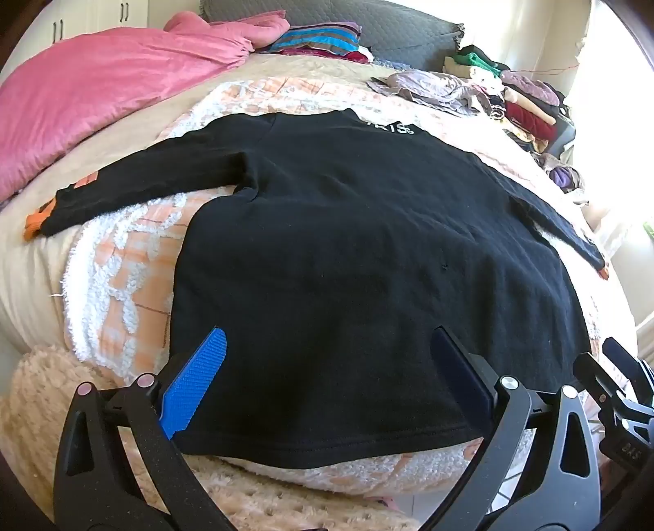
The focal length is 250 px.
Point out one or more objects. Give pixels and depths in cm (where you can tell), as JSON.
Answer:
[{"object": "black sweater", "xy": [348, 245], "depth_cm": 17.2}, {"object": "bed", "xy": [30, 286]}, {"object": "pink blanket", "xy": [102, 82]}]

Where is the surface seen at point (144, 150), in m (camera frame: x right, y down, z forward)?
(-0.250, -0.152, 0.255)

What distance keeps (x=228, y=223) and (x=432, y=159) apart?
12.01 inches

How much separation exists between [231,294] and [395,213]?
5.92 inches

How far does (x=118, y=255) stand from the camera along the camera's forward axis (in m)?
0.160

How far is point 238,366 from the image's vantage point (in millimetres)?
132

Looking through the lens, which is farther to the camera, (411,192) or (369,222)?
(411,192)

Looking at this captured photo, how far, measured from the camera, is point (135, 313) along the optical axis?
0.473 ft

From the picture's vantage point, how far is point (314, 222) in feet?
0.582

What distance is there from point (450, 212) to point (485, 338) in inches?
5.62

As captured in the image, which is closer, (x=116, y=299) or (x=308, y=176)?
(x=116, y=299)

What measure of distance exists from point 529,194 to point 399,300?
16.49 inches

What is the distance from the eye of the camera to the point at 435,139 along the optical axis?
38.6 cm

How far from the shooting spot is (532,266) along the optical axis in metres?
0.208

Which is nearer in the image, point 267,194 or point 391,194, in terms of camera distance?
point 267,194

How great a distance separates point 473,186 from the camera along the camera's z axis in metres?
0.306

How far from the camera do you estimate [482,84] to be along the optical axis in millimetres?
1130

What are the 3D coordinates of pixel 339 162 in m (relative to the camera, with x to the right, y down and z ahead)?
(0.015, -0.112, 0.274)
